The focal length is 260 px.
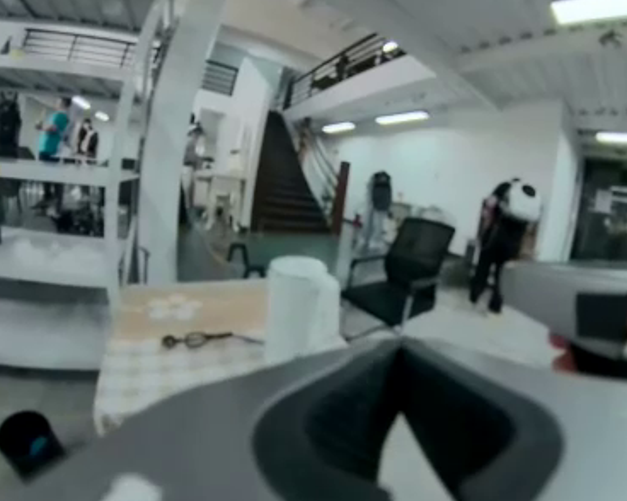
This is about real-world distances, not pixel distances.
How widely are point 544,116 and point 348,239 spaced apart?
3498mm

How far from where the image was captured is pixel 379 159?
4932 millimetres

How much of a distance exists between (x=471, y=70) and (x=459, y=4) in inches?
33.52

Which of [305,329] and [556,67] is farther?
[556,67]

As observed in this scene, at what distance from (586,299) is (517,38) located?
2931 millimetres

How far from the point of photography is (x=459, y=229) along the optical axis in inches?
135.33

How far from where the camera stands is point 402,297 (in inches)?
64.90

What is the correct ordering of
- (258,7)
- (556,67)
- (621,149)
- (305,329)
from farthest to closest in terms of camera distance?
(258,7)
(621,149)
(556,67)
(305,329)

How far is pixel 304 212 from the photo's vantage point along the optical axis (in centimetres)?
445.4

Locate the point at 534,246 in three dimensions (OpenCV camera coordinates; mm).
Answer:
(2713, 27, 2448)

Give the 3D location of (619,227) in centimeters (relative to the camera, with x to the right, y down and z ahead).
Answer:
(552.3, -21.6, 258.7)

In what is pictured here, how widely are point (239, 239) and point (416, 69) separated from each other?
10.091 ft

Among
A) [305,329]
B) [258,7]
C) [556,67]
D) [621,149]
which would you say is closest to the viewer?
[305,329]

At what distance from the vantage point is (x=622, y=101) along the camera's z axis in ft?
4.189

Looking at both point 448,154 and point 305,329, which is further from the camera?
point 448,154

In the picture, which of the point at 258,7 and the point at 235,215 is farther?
the point at 258,7

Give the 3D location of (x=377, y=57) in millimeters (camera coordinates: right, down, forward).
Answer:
(897, -3289, 3564)

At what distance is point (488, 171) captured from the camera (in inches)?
116.08

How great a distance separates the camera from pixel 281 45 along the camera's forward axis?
6.085 meters

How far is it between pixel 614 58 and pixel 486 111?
6.612 ft

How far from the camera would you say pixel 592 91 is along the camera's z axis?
1.476m

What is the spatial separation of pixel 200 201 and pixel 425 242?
4301 mm

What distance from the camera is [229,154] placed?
4.268 meters
